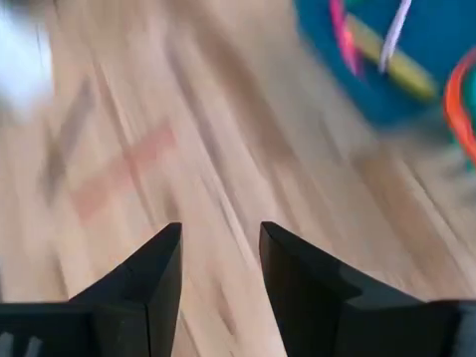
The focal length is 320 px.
[request] I want to touch the pale pink pen at column 346, row 36. How should I move, in my own frame, in cm? Answer in JSON. Count left and up and forward as positive.
[reply] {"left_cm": -16.2, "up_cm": 8.1, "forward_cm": 30.5}
